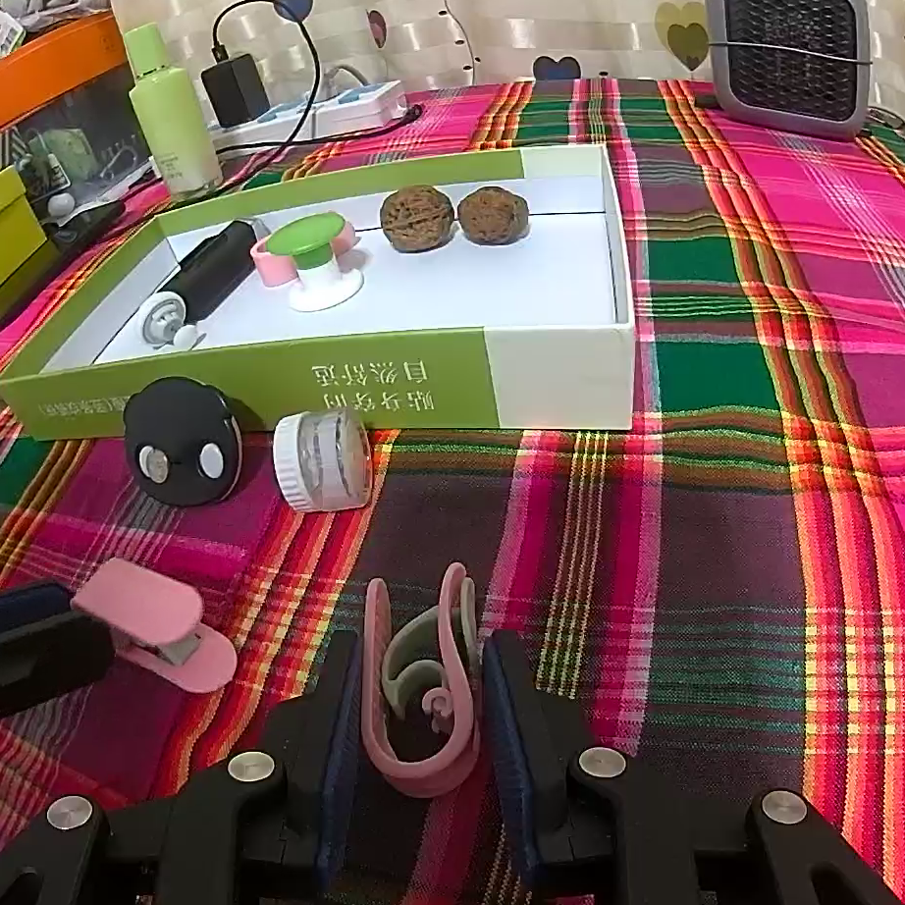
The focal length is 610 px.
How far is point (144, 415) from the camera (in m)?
0.17
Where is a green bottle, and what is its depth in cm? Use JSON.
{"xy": [163, 94], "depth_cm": 34.7}
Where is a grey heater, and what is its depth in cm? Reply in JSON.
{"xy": [795, 90], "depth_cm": 27.5}
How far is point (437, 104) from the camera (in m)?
0.45
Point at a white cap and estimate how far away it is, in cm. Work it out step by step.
Location: (288, 457)
Endpoints: (288, 416), (295, 509)
Size in pixels = √((295 − 288)² + (509 − 416)²) = 93 px
Real size ≈ 2.4 cm
Depth = focal length × real size / size in pixels = 610 × 2.4 / 93 = 15.7 cm
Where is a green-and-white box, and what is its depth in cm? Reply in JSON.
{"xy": [462, 334], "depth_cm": 14.7}
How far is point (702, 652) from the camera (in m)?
0.12
